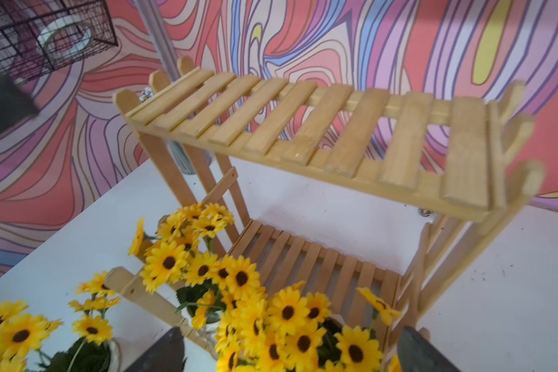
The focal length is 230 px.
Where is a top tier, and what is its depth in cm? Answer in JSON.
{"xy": [464, 193], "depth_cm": 11.9}
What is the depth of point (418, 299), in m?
0.214
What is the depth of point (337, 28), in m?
0.451
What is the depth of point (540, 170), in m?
0.101
